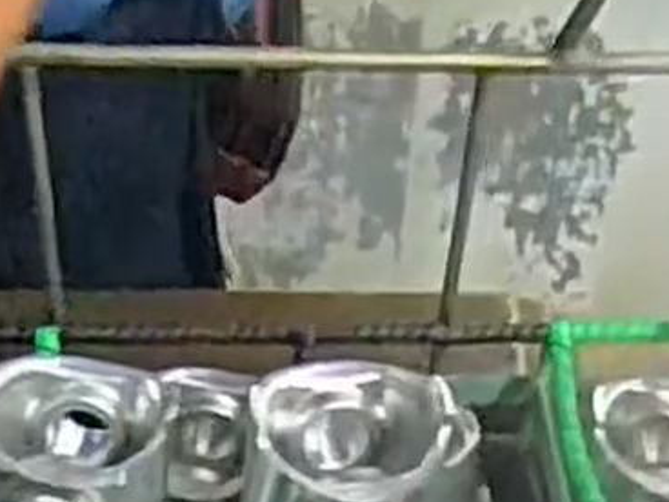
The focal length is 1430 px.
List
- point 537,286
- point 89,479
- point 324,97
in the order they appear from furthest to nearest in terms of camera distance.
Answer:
point 537,286, point 324,97, point 89,479

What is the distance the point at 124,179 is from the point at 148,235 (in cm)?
4.2

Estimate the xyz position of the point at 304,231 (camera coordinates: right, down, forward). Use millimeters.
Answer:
(-29, -18, 1400)

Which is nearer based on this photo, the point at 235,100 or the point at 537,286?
the point at 235,100

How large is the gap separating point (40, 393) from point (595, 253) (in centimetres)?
94.0

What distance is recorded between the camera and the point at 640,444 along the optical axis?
745mm

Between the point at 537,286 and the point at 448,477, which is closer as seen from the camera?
the point at 448,477

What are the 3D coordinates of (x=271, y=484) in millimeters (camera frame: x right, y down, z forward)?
(-26, 96, 583)

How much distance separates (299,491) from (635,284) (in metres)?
0.964

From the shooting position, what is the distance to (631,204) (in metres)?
1.437

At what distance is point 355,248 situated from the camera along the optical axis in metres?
1.414

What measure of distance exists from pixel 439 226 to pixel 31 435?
831 mm

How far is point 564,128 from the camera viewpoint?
1364mm

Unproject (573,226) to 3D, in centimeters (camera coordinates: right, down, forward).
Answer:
(24.0, -2.4, 144.4)

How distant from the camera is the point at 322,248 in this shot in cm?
141.1

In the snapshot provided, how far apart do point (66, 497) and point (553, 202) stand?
0.931 metres

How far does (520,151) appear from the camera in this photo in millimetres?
1379

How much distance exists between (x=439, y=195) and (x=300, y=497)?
0.831m

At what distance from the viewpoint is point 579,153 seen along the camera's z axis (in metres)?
1.389

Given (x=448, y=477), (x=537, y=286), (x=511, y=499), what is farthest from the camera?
(x=537, y=286)

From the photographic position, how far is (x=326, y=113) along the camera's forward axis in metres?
1.338

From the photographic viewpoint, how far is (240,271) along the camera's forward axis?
139.4cm
